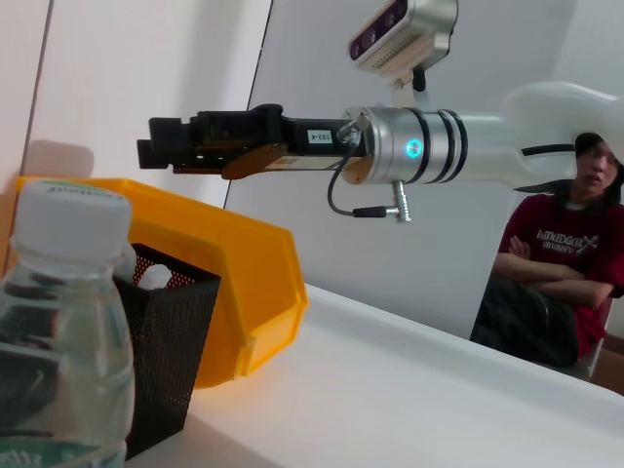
Tell me the distance from the viewpoint to the surface at (330, 172). I need it in centimeters. Answer in JSON. Answer: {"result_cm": 84.5}
Does the camera see the surface at (126, 158) from a shorter distance than the surface at (62, 358)? Answer in JSON. Answer: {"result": false}
What distance separates the surface at (353, 329) from the camera (centimeters)? Answer in JSON. Answer: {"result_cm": 70.3}
Checking: how far is the surface at (417, 218) from my camera right now (centimeters)? Answer in JSON. Answer: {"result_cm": 82.4}
depth from camera for the surface at (313, 253)
I need it in centimeters. Answer in JSON. Answer: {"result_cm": 87.0}
